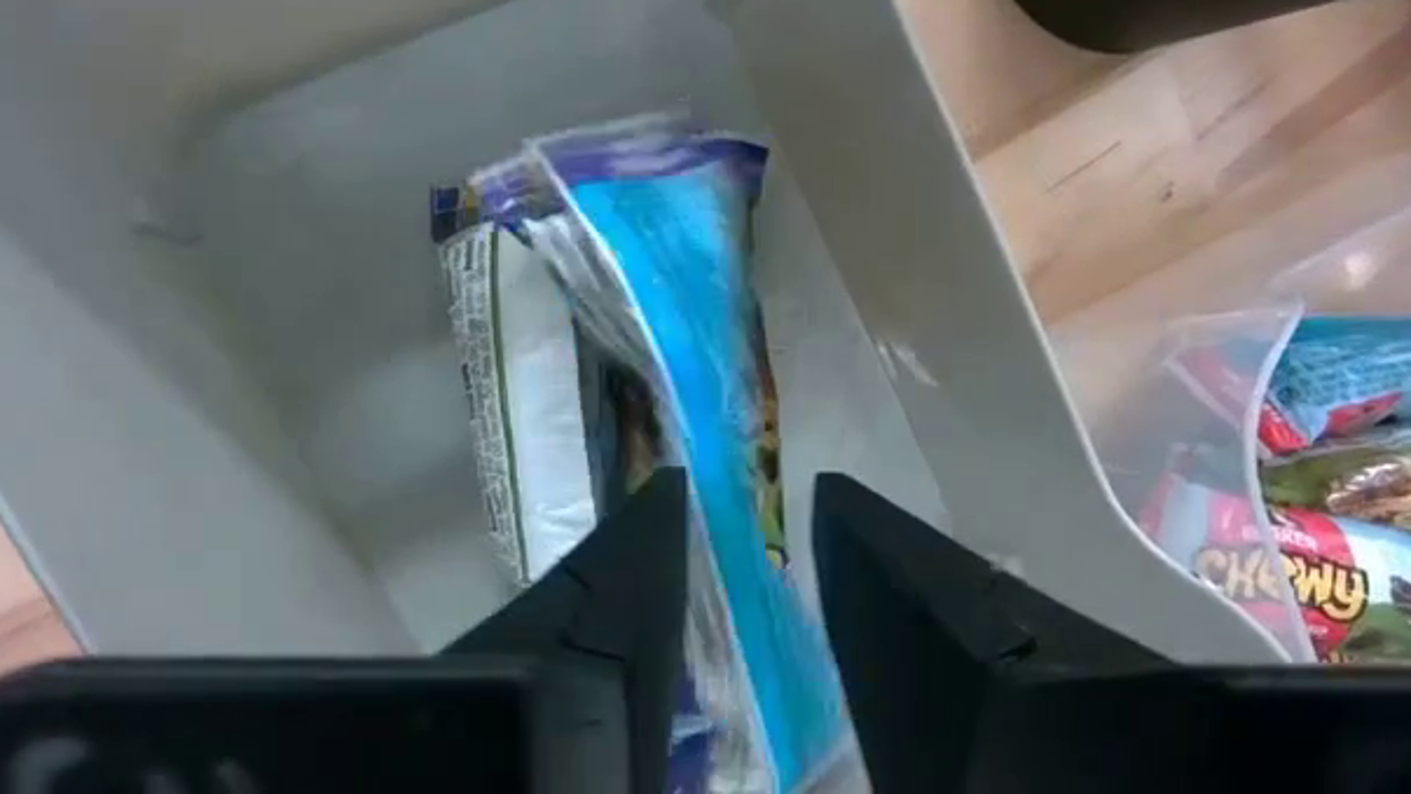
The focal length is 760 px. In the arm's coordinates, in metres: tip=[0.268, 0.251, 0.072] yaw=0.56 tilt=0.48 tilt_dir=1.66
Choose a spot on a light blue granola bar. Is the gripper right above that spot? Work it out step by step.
Light blue granola bar: pixel (703, 352)
Spot straight below the gripper: (741, 503)
Gap right in the picture ≈ -0.005 m
Gap up in the picture ≈ 0.026 m
Picture right, in the arm's axes = (cos(yaw), sin(yaw)) = (cos(0.56), sin(0.56)) = (0.847, 0.531)
Picture up, in the arm's axes = (-sin(yaw), cos(yaw)) = (-0.531, 0.847)
Move = gap right × picture right + gap up × picture up = -0.005 × (0.847, 0.531) + 0.026 × (-0.531, 0.847) = (-0.018, 0.019) m
New position = tip + move = (0.268, 0.251) + (-0.018, 0.019) = (0.250, 0.270) m
Distance to move = √((-0.018)² + 0.019²) = 0.026 m
Lined up (within 0.02 m)? 0.026 ≥ 0.02, so no
